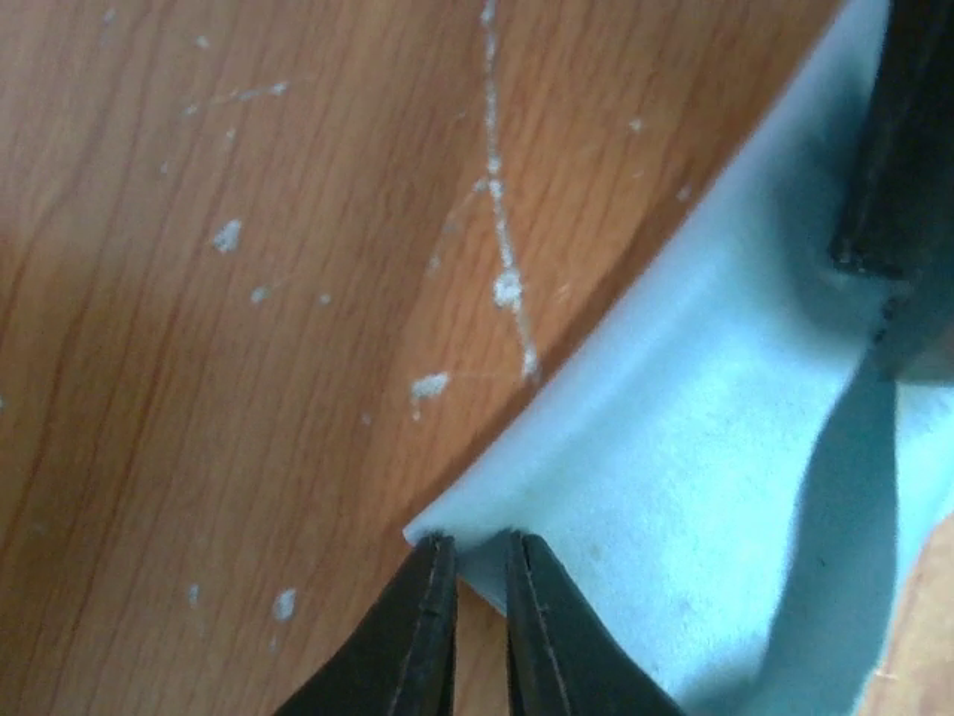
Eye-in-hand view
Please say if the light blue cloth near (737, 491) is on the left or right of the tool.
Right

Give me the depth of the light blue cloth near (737, 491).
9.0 cm

Find the gripper-frame vertical offset from the pointing axis to the light blue cloth near (737, 491).
1.5 cm up

